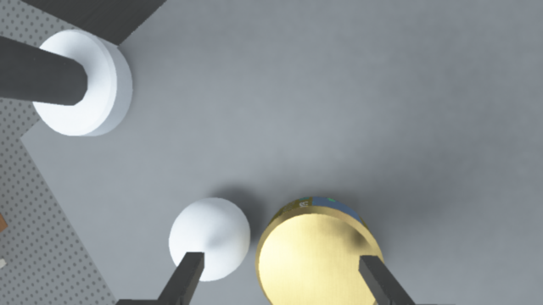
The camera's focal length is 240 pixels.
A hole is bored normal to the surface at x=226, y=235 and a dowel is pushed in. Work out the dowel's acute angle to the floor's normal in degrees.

49

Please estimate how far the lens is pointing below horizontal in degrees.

79

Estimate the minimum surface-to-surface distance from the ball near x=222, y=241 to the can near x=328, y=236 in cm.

0.7

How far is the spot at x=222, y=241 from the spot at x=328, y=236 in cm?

6.7

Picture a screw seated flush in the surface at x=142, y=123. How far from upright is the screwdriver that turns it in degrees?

0

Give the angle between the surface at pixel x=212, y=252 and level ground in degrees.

26

